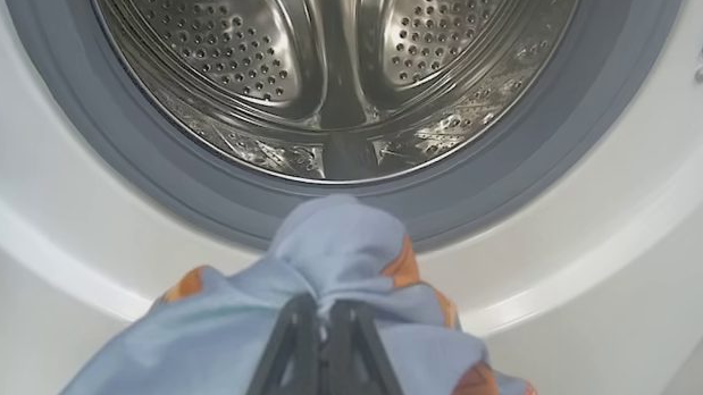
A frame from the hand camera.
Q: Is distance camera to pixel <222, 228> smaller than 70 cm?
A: yes
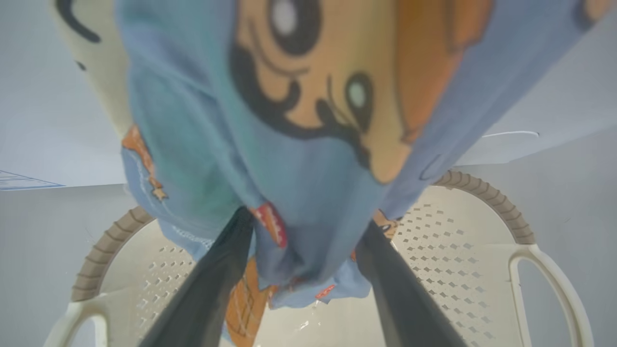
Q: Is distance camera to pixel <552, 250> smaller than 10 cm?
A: no
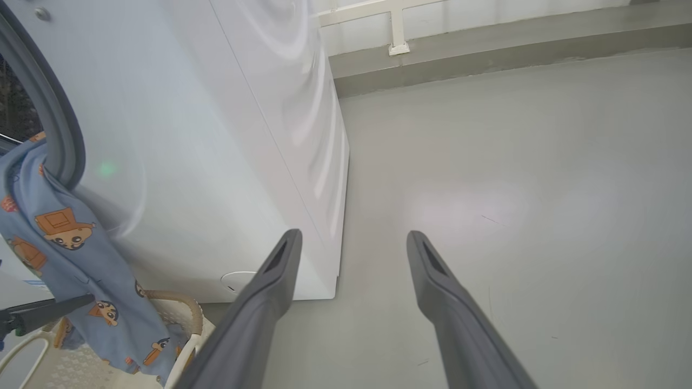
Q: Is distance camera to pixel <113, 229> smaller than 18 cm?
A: no
